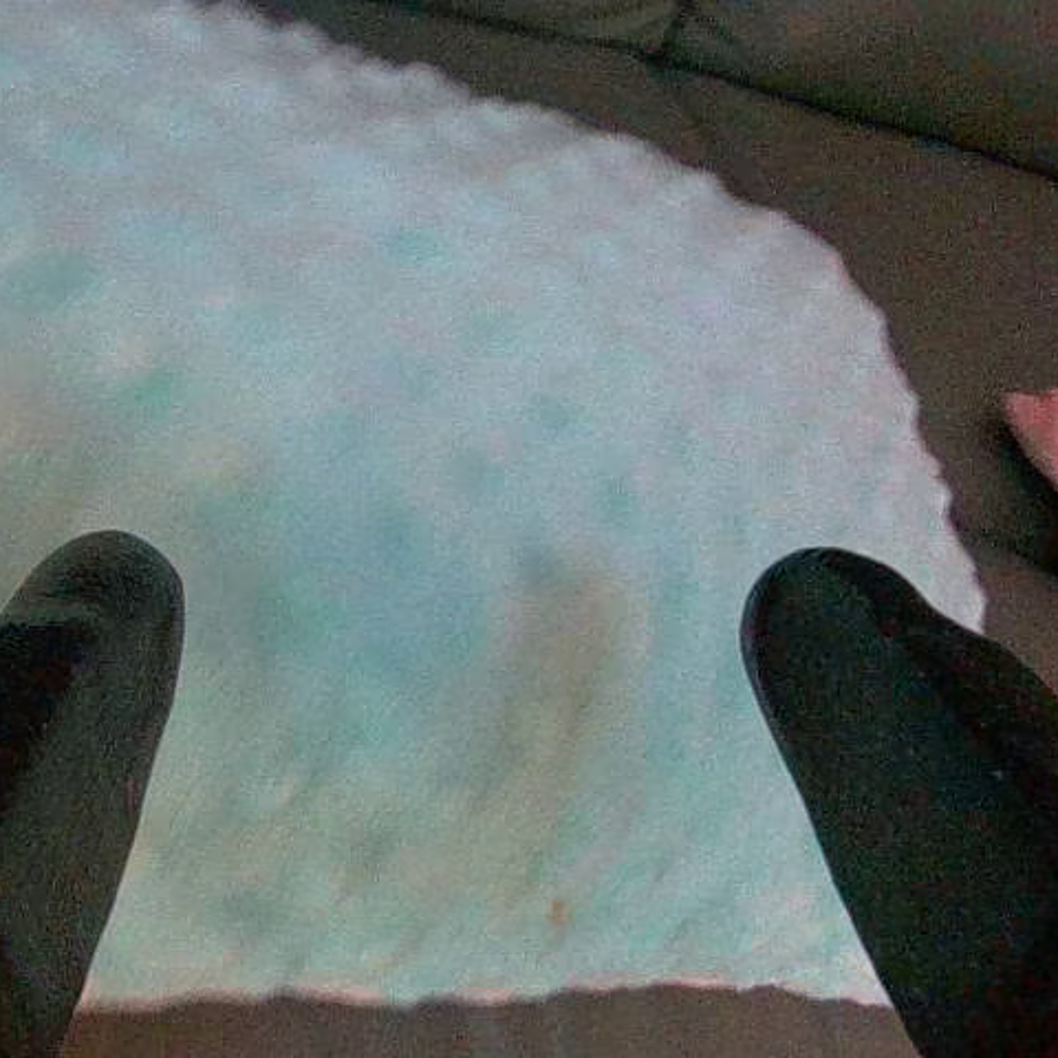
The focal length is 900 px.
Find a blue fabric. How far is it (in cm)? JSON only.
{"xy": [358, 397], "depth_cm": 13.1}
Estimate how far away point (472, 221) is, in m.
0.160
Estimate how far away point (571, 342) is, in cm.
15.5
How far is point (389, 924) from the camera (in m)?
0.134
